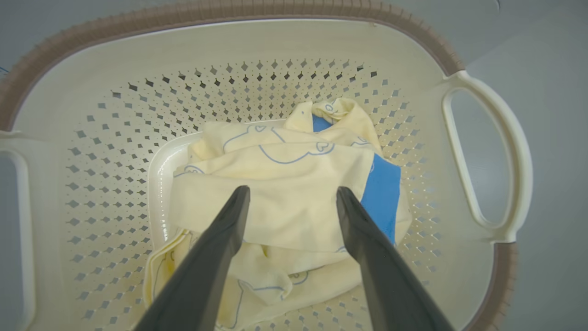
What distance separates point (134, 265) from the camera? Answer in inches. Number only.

7.1

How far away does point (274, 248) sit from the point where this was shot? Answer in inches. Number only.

5.8

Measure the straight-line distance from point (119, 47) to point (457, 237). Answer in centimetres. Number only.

23.7

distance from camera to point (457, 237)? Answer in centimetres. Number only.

13.7

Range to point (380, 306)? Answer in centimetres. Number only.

6.0

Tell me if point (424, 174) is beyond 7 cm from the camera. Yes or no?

Yes.

